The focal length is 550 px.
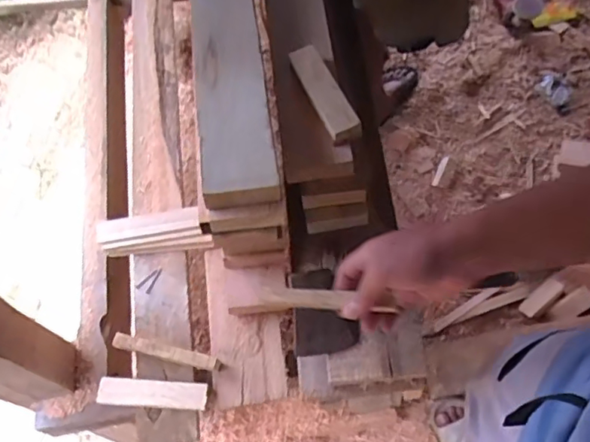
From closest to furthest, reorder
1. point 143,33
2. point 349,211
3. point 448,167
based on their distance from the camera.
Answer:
point 349,211 < point 143,33 < point 448,167

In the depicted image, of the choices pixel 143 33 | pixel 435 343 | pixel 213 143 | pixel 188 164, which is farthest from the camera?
pixel 435 343

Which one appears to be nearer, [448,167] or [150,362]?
[150,362]

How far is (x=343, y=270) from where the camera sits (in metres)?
0.563

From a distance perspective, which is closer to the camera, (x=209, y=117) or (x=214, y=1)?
(x=209, y=117)

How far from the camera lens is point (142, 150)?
33.75 inches

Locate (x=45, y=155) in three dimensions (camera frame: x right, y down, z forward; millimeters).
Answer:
(-1030, -269, 2267)

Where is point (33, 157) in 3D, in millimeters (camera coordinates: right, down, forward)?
(-1092, -266, 2294)

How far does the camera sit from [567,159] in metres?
1.544

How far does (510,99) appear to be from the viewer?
1.656 m

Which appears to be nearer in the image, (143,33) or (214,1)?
(214,1)

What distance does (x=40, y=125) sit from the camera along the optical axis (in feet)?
7.775

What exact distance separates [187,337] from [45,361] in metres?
0.171

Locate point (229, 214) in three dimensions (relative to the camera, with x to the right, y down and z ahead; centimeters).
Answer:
(-6.8, -0.7, 57.7)

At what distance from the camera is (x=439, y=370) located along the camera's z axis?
50.24 inches

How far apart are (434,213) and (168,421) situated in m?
1.058

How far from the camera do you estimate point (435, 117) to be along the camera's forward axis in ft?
5.404

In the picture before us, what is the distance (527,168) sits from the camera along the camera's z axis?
5.107 feet

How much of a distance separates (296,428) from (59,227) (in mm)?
1352

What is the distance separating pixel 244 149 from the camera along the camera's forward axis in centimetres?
57.5

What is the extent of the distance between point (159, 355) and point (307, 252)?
229mm

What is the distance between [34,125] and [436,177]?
1.770 meters

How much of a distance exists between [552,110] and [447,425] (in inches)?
37.59
